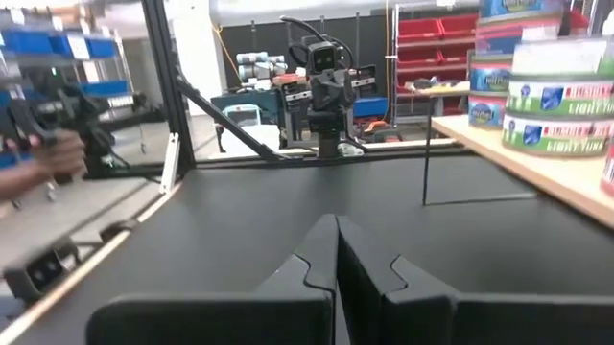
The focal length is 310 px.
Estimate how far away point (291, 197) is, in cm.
59.0
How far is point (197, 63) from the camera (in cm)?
411.9
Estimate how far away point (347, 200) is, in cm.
55.6
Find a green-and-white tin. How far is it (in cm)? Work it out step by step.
Position in the image: (544, 138)
Endpoints: (556, 156), (558, 121)
Size in pixels = √((558 - 556)² + (156 - 121)²) = 35 px
Actual size ≈ 2.9 cm
Distance from the camera = focal length × actual size / size in pixels = 310 × 2.9 / 35 = 25.7 cm
